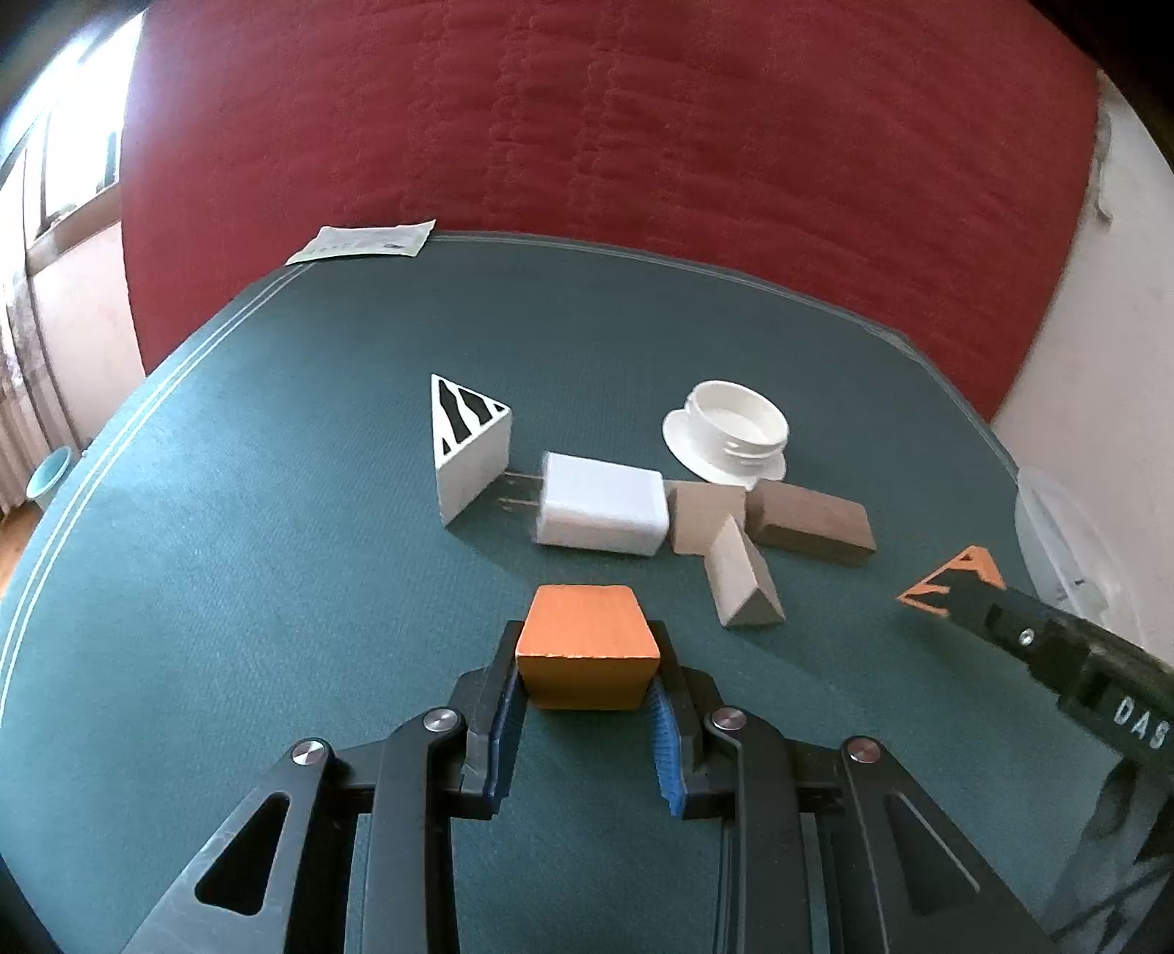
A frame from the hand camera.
Looking at the green counter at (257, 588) and the orange block, what sits nearer the lens is the orange block.
To grasp the orange block, the gripper must open about 3.1 cm.
